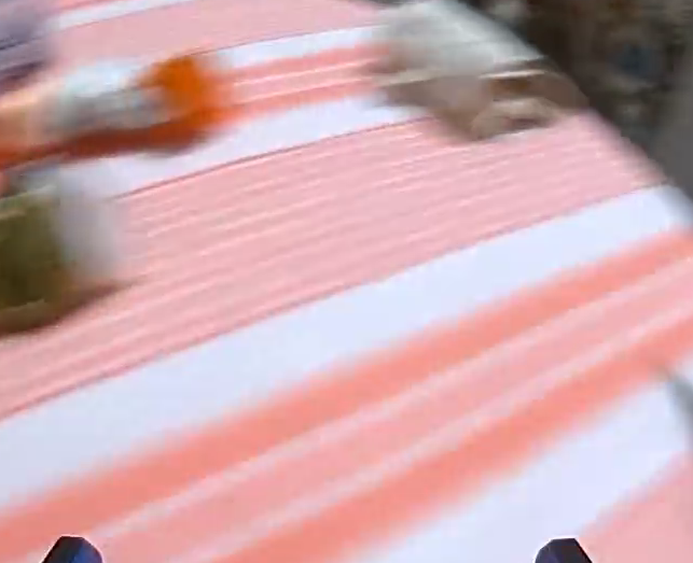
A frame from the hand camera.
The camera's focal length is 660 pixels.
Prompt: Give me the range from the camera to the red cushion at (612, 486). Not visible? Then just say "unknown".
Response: unknown

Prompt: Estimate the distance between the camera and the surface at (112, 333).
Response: Approximately 19.8 centimetres.

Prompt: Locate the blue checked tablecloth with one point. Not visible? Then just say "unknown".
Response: unknown

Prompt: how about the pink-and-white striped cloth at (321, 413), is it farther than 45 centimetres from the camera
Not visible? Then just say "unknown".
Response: No.

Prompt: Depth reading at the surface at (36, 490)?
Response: Approximately 15.4 centimetres.

